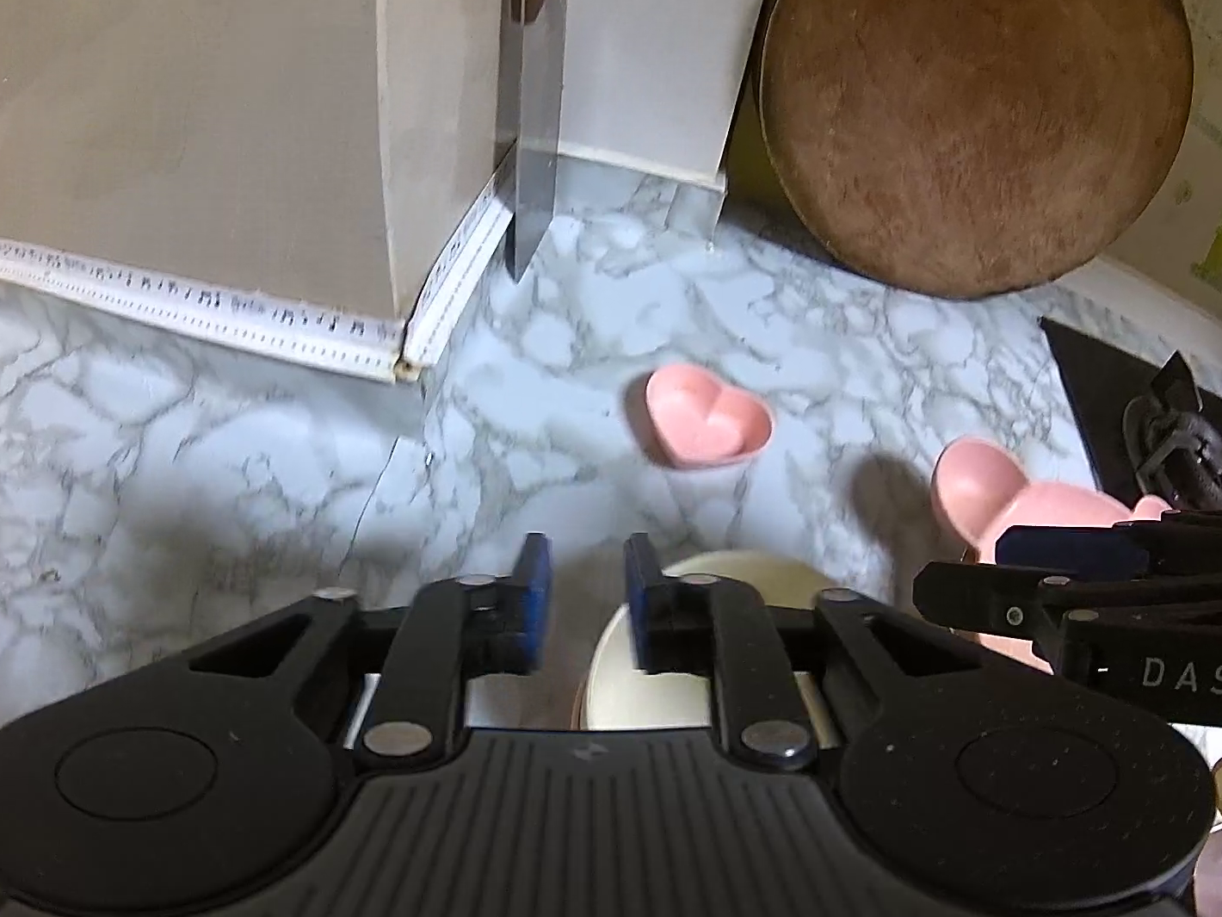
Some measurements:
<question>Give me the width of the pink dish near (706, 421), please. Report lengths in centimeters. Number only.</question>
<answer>6.7</answer>
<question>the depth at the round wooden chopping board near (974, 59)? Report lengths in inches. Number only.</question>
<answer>13.5</answer>
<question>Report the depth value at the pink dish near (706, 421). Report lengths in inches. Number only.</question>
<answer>15.1</answer>
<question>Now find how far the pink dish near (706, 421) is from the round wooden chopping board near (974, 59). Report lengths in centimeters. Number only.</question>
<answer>31.8</answer>
